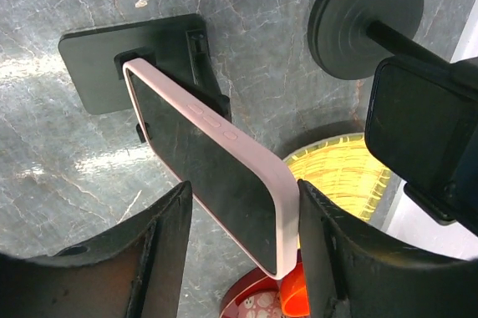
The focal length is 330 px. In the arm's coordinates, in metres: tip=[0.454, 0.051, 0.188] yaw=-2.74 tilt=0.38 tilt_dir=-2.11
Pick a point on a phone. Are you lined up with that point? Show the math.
Phone: at (245, 185)
Spot straight below the gripper: (243, 189)
Error right in the picture ~ -0.002 m
Error up in the picture ~ 0.011 m
Picture right, in the arm's axes = (cos(yaw), sin(yaw)) = (cos(-2.74), sin(-2.74)) = (-0.920, -0.391)
Picture up, in the arm's axes = (-sin(yaw), cos(yaw)) = (0.391, -0.920)
Move = error right * picture right + error up * picture up = -0.002 * (-0.920, -0.391) + 0.011 * (0.391, -0.920) = (0.006, -0.009) m
Target = tip + move = (0.454, 0.051) + (0.006, -0.009) = (0.460, 0.042) m
Distance to move = sqrt(0.006**2 + (-0.009)**2) = 0.011 m
Lined up (within 0.02 m)? 0.011 < 0.02, so yes
